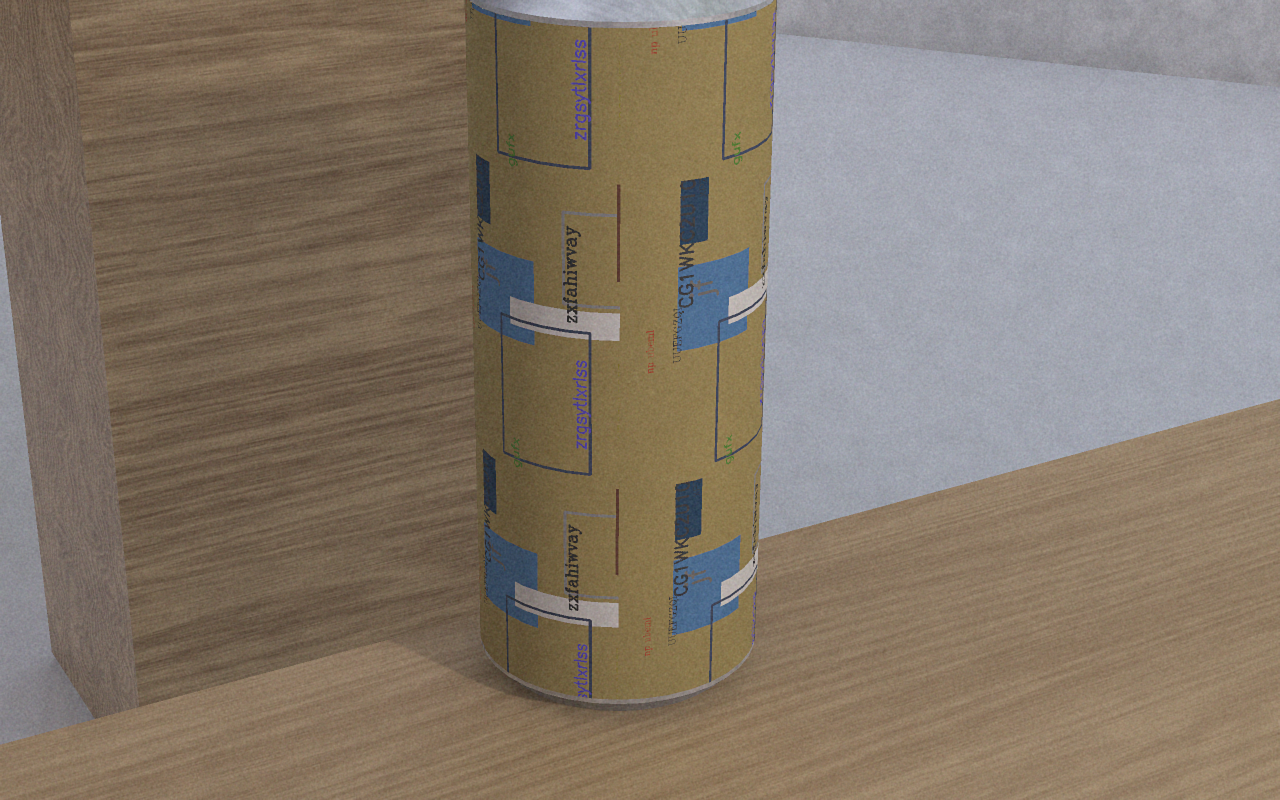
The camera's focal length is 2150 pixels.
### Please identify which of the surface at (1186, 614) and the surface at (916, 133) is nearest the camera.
the surface at (1186, 614)

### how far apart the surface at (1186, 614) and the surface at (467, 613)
1.30 meters

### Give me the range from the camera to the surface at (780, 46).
3.70 meters

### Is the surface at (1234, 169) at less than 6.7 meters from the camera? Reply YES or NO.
YES

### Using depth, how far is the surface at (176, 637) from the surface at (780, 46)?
2.34 meters

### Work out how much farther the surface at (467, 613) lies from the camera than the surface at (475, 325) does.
1.32 meters

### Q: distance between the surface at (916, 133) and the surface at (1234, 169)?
0.47 meters

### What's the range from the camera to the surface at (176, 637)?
1.57 meters

